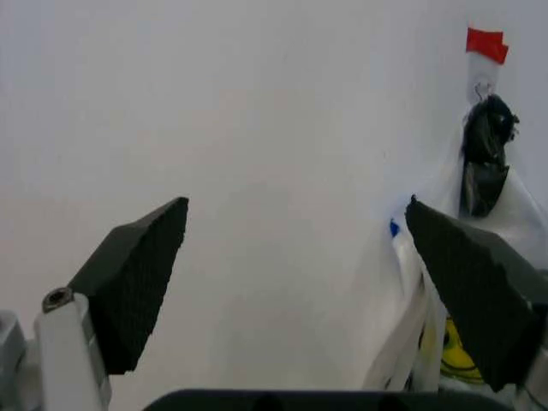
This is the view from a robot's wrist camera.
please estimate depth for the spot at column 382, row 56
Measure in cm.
39.6 cm.

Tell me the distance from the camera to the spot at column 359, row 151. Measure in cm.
40.5 cm.

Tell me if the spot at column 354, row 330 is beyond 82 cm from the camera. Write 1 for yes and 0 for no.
0

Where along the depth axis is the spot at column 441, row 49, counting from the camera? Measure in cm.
39.6 cm.

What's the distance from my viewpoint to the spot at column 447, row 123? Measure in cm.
40.2 cm.

